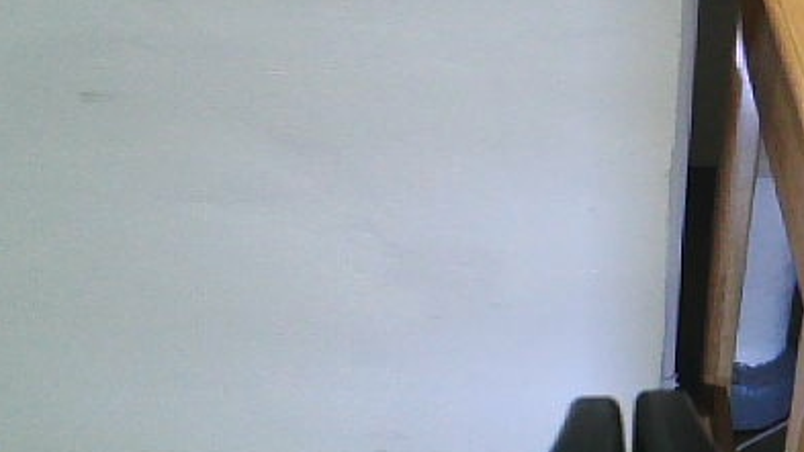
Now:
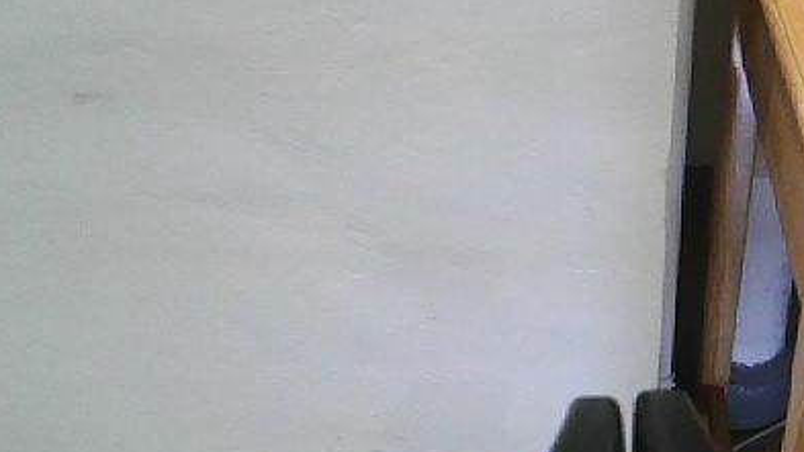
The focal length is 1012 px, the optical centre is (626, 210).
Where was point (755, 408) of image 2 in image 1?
[758, 408]
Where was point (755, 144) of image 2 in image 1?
[759, 144]
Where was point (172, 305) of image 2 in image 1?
[176, 305]
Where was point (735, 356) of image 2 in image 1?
[738, 357]
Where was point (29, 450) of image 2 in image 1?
[33, 449]
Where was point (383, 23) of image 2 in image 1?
[387, 23]
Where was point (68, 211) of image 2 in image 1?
[72, 211]
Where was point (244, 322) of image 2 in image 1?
[247, 321]
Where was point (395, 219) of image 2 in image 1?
[399, 219]
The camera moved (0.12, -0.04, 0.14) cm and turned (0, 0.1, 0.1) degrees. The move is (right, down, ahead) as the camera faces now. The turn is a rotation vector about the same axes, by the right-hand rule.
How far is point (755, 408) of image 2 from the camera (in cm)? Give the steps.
Same point in image 1: (758, 408)
Lens distortion: small
Corrected for the turn = (758, 408) rotated by (0, -0.1, -0.1) degrees = (757, 408)
Shift in x = 757 − 755 = 2 px, too small to triangulate
Depth by eye ≈ 133.6 cm
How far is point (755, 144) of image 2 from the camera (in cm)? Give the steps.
Same point in image 1: (759, 144)
Lens distortion: small
Corrected for the turn = (759, 144) rotated by (0, -0.1, -0.1) degrees = (757, 144)
Shift in x = 757 − 755 = 2 px, too small to triangulate
Depth by eye ≈ 102.7 cm
